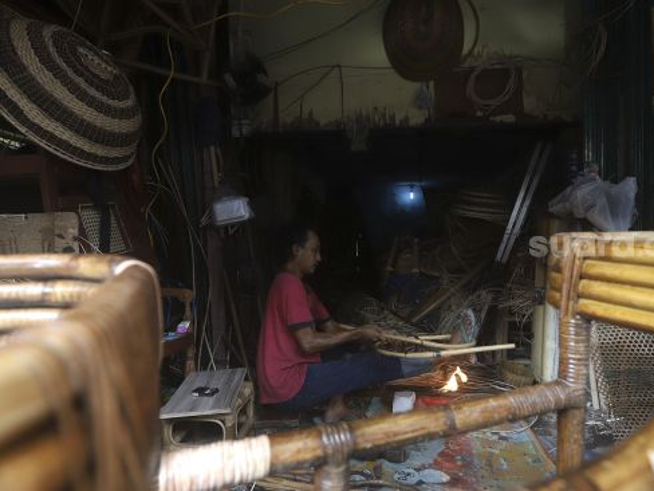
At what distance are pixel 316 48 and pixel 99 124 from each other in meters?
3.23

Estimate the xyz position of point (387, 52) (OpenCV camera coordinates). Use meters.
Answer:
(0.70, -2.23, 4.86)

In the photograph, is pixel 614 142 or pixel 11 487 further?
pixel 614 142

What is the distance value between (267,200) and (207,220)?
80.4 inches

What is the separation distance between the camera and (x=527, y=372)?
151 inches

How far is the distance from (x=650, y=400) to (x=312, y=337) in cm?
230

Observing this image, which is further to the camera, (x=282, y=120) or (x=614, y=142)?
(x=282, y=120)

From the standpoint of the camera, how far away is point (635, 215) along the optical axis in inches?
145

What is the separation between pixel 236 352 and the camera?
13.9 ft

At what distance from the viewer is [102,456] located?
379 mm

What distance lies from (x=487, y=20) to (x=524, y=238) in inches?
100

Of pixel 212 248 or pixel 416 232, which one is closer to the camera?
pixel 212 248

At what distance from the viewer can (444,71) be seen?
4.80m

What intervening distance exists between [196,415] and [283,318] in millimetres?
983

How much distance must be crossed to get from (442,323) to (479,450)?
1.91m

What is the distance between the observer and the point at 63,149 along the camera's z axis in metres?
2.23

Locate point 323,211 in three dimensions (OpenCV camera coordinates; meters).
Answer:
(-0.08, -0.65, 7.95)

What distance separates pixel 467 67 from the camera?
4.80 m

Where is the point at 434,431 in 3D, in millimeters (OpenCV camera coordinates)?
(238, 413, 939)

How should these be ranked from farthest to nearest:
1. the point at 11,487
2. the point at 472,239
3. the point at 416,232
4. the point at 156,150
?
the point at 416,232 > the point at 472,239 > the point at 156,150 > the point at 11,487

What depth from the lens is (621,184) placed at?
3539 mm

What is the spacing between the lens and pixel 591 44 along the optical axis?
4.28 meters

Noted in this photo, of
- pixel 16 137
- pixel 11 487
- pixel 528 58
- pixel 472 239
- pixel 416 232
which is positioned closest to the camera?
pixel 11 487
